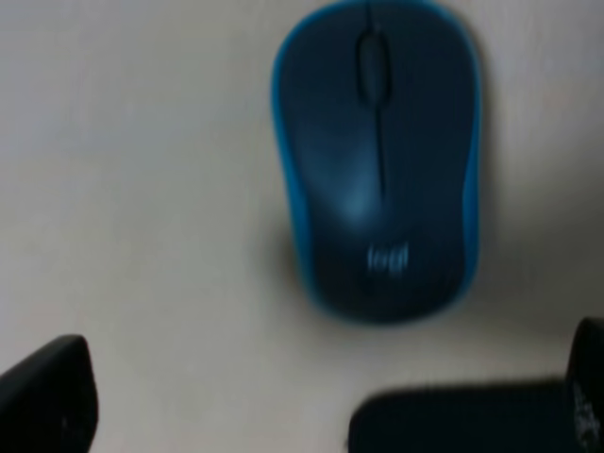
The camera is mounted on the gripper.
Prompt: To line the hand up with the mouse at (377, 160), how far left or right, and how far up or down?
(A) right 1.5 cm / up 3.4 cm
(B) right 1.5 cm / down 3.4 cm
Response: (A)

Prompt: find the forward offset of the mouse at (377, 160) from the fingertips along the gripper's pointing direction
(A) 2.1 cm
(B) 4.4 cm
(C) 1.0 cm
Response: (B)

